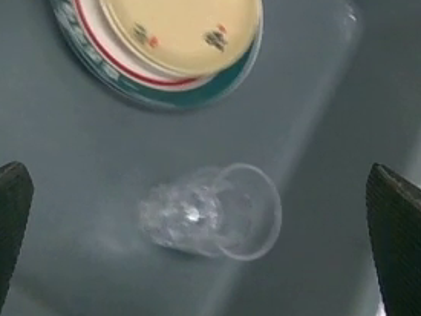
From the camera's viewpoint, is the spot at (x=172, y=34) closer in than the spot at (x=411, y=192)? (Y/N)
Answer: N
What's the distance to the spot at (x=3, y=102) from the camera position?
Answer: around 430 millimeters
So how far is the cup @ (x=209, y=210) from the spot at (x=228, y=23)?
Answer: around 180 millimeters
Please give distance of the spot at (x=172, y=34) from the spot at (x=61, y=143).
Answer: around 126 millimeters
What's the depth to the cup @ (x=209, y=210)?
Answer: around 433 millimeters
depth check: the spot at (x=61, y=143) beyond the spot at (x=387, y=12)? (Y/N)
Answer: N
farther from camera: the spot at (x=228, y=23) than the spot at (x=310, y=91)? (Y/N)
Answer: N
